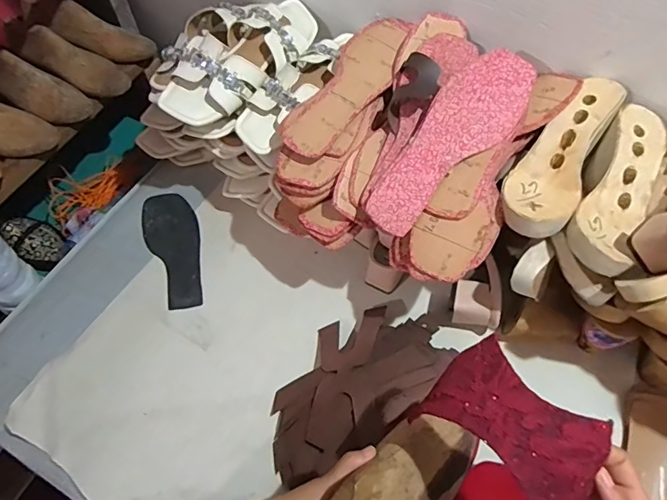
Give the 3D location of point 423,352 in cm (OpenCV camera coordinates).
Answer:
(11.1, 12.5, 58.3)

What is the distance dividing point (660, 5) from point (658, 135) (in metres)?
0.14

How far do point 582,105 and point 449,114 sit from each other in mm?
164

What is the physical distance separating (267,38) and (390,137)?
245 mm

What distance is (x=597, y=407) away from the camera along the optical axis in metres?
0.60

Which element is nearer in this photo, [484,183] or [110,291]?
[484,183]

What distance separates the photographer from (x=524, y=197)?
1.780ft

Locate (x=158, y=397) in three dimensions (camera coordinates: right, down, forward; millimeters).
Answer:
(-225, 190, 611)

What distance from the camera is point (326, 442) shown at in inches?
21.21

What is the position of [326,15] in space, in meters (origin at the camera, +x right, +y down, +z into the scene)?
(-0.011, -0.349, 0.705)

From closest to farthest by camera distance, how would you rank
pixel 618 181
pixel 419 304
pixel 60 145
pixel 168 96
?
1. pixel 618 181
2. pixel 168 96
3. pixel 419 304
4. pixel 60 145

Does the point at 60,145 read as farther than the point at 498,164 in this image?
Yes

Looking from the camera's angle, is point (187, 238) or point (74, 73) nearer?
point (187, 238)

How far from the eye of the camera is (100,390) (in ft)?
1.99

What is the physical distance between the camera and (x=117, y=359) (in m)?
0.63

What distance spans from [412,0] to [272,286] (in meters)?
0.43

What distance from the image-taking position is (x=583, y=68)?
1.895ft

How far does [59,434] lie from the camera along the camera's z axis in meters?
0.58

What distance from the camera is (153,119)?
2.402 feet

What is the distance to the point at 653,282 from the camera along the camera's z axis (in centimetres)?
45.1

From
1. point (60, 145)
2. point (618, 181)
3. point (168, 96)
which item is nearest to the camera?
point (618, 181)

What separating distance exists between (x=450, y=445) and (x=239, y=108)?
479 mm

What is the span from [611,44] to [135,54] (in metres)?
0.76
